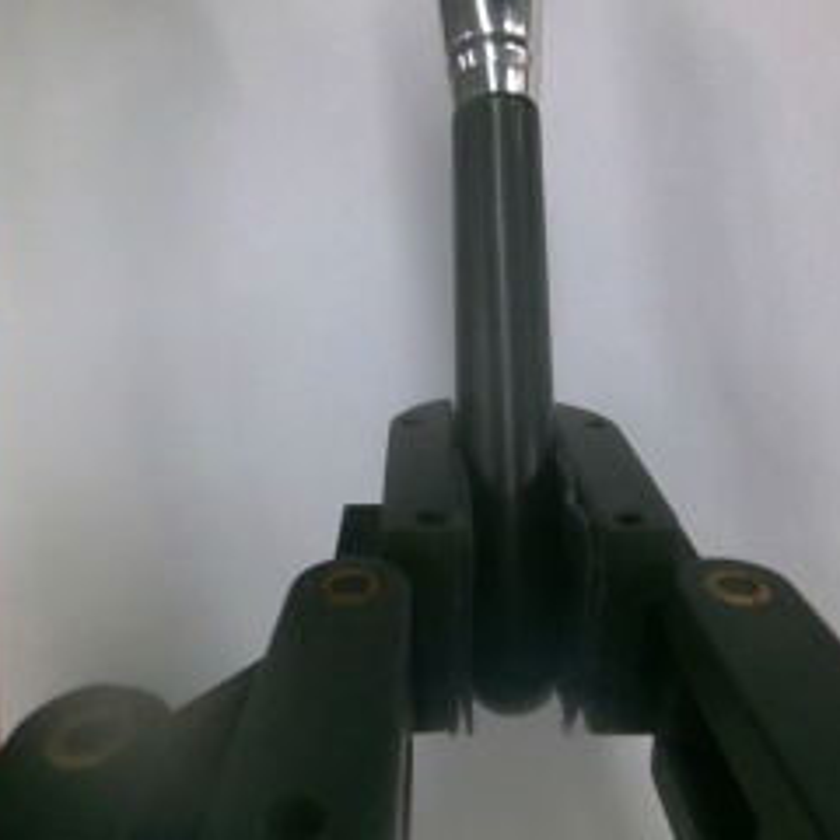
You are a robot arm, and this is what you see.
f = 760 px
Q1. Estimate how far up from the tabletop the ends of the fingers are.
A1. approximately 3.6 cm

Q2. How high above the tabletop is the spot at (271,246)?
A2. approximately 0.0 cm

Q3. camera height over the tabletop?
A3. approximately 14.6 cm

